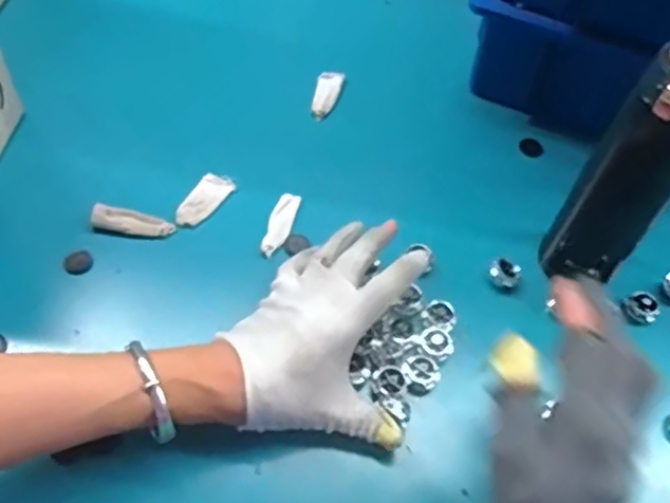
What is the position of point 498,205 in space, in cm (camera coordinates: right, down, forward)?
(14.5, -4.1, 59.1)

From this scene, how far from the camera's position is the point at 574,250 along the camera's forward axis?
1.713 feet

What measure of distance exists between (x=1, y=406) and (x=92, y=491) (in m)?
0.096

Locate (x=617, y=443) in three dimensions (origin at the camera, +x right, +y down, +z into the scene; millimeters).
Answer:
(150, 102, 353)

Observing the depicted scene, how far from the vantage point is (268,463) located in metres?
0.448

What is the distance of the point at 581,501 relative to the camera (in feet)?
1.114

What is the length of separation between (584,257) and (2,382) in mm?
412

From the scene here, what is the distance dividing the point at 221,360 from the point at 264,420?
4.7 centimetres

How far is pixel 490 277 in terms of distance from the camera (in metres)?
0.541

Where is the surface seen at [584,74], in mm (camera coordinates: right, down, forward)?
(216, -153, 575)

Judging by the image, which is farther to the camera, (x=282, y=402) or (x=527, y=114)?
(x=527, y=114)

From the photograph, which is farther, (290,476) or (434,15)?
(434,15)

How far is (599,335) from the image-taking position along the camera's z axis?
1.226 feet

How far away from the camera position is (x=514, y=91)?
63.5cm

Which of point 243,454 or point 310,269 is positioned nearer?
point 243,454

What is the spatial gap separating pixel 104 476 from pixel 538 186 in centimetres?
42.6

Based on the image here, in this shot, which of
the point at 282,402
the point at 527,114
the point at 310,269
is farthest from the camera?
the point at 527,114

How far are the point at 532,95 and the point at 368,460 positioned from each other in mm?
369

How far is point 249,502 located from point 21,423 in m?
0.153

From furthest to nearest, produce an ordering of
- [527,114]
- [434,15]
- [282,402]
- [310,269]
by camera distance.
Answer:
[434,15] > [527,114] > [310,269] > [282,402]

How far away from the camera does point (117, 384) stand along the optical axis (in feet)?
1.286

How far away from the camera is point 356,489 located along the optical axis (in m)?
0.450

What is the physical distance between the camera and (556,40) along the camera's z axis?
0.567 metres
